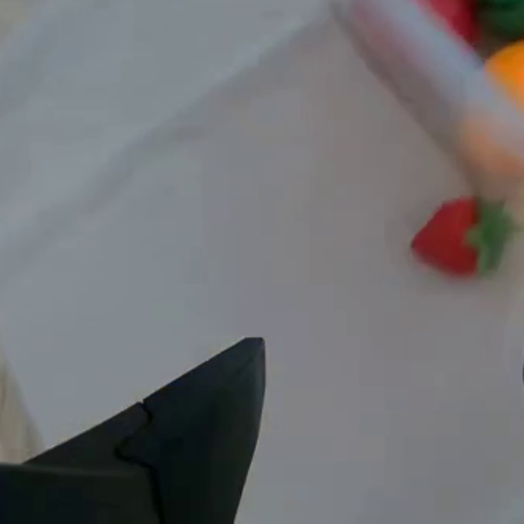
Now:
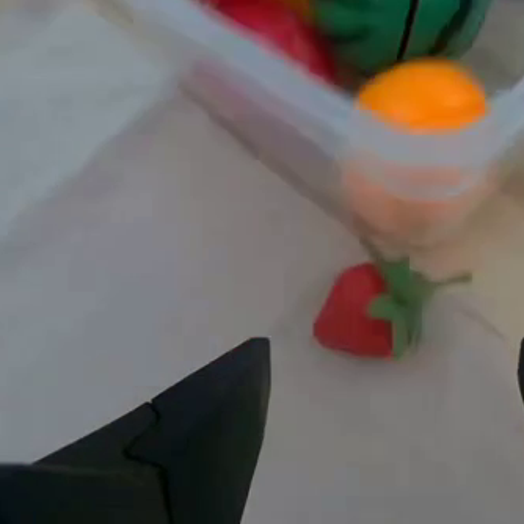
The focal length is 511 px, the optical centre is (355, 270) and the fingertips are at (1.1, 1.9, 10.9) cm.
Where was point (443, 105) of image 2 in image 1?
out of view
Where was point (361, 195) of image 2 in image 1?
[474, 142]
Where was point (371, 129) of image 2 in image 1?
[494, 90]
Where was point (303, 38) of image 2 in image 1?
out of view
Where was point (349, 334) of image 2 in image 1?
[441, 252]
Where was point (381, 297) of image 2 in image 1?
[474, 228]
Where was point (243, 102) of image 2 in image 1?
[388, 39]
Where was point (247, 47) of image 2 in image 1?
out of view
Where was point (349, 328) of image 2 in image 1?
[442, 247]
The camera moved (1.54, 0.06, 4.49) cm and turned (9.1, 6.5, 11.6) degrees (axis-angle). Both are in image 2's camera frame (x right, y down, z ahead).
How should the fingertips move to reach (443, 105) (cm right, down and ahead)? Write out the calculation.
In image 1: out of view, so can't triangulate
Estimated depth: about 15.8 cm
Right of the camera = (x - centre x) * depth / focal length = (443 - 355) * 15.8 / 511 = 2.7 cm
Down from the camera = (y - centre y) * depth / focal length = (105 - 270) * 15.8 / 511 = -5.1 cm
Offset = (right, down, depth) - fingertips = (2.7, -5.1, 15.8) - (1.1, 1.9, 10.9) = (1.6, -7.0, 4.9) cm
Is that point where the fingertips would close? no
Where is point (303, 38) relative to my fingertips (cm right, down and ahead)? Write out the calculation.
In image 1: out of view, so can't triangulate
Estimated depth: about 18.3 cm
Right of the camera = (x - centre x) * depth / focal length = (303 - 355) * 18.3 / 511 = -1.9 cm
Down from the camera = (y - centre y) * depth / focal length = (38 - 270) * 18.3 / 511 = -8.3 cm
Offset = (right, down, depth) - fingertips = (-1.9, -8.3, 18.3) - (1.1, 1.9, 10.9) = (-3.0, -10.2, 7.4) cm
Is that point where the fingertips would close? no
